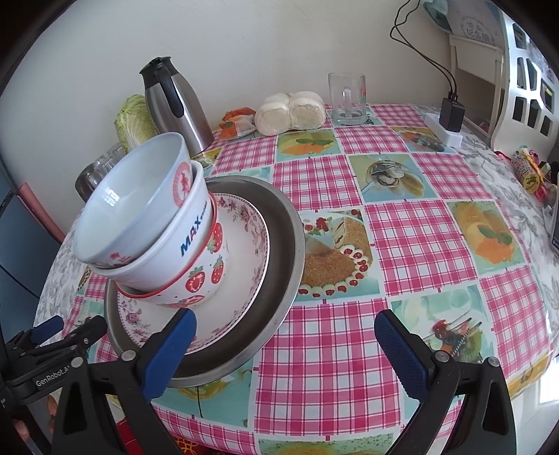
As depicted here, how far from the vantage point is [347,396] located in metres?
0.140

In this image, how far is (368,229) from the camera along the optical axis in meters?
0.235

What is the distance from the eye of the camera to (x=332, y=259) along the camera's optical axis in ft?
0.731

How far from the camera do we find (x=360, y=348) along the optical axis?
0.164m

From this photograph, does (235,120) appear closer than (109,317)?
No

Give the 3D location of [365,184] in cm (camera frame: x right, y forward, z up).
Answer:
(11.6, 27.9, 8.8)

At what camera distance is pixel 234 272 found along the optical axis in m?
0.195

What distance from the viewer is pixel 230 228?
0.743 feet

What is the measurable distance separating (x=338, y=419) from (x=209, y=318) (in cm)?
13.9

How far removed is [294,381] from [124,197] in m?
0.218

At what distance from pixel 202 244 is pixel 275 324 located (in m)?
0.074

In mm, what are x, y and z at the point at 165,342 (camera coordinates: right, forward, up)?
(-49, 73, -40)

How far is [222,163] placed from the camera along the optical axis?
389 mm

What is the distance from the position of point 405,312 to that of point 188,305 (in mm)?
195

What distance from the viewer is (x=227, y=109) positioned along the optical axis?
54.0 centimetres

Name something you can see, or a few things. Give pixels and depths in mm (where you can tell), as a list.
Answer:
- power strip (451, 139): 295 mm
- floral plate (241, 280): 186 mm
- strawberry bowl (205, 280): 152 mm
- pale blue-white bowl (129, 207): 144 mm
- steel plate (282, 245): 175 mm
- glass mug (347, 97)

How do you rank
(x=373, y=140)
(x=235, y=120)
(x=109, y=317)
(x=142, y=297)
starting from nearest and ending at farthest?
1. (x=142, y=297)
2. (x=109, y=317)
3. (x=373, y=140)
4. (x=235, y=120)

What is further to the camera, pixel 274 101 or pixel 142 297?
pixel 274 101
